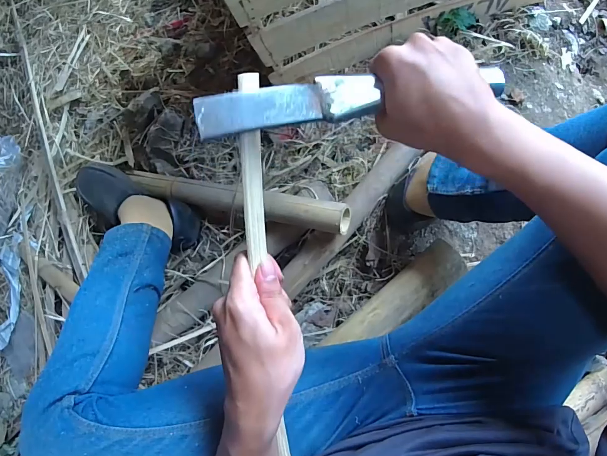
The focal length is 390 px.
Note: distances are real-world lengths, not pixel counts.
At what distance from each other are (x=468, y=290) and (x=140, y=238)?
460mm

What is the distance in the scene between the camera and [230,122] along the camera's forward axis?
25.9 centimetres

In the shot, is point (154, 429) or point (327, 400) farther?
point (327, 400)

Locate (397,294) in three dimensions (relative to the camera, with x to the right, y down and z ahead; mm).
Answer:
(138, 97, 550)

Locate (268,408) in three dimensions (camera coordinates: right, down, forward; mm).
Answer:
(-27, 137, 269)

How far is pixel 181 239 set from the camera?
63.3cm

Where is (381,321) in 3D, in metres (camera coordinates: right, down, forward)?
(0.116, 0.138, 0.552)

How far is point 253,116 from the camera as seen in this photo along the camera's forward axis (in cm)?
26.4

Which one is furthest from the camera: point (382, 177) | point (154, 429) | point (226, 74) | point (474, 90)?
point (226, 74)

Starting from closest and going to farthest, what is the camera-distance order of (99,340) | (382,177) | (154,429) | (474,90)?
(474,90) → (154,429) → (99,340) → (382,177)

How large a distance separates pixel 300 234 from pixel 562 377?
1.427 ft

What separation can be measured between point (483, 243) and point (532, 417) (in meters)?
0.351

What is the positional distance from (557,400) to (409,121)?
327mm

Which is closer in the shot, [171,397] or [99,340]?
[171,397]

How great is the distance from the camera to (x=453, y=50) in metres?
0.268

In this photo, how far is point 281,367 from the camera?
27.4 cm

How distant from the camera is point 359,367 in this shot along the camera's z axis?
0.403 metres

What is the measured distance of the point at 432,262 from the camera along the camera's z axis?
54.6 centimetres

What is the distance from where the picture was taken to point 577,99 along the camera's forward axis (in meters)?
0.594

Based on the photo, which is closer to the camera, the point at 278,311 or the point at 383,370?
the point at 278,311

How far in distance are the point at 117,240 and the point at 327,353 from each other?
0.354 meters

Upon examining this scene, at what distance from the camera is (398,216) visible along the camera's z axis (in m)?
0.604

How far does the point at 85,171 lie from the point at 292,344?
58.6 centimetres
